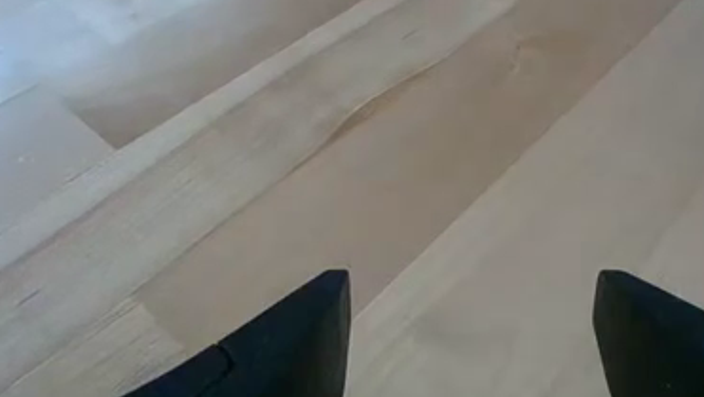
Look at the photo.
1. Work out how far point (x=289, y=251) is from the camera's viewpoint. I need it in m. Roughly is fine.
The depth is 0.17 m.
2. Work out how far point (x=61, y=310) is from the camera's viewpoint. I need it in m. Roughly is fine.
The depth is 0.16 m.
3. Work out how far point (x=55, y=133) is from the camera's viewpoint. I need it in m. Roughly is fine.
The depth is 0.20 m.
4. Work out how far point (x=314, y=175) is from the camera's viewpoint. I need it in m. Roughly is fine.
The depth is 0.19 m.
5. Work out how far point (x=166, y=57) is from the camera's viewpoint. I need it in m. Roughly is fine.
The depth is 0.23 m.
